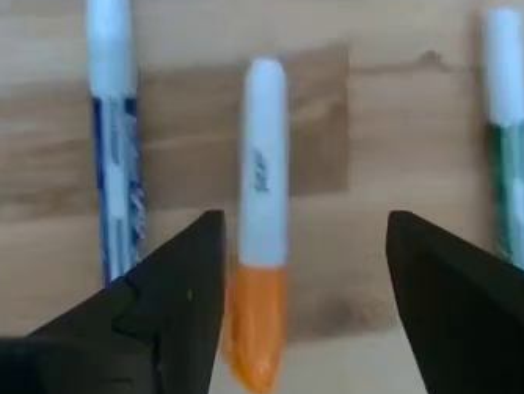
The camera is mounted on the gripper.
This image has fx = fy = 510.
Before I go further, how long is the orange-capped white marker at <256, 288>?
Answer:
approximately 8.6 cm
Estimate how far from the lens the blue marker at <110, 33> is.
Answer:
approximately 11.2 cm
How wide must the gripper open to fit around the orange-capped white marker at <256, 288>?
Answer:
approximately 1.2 cm
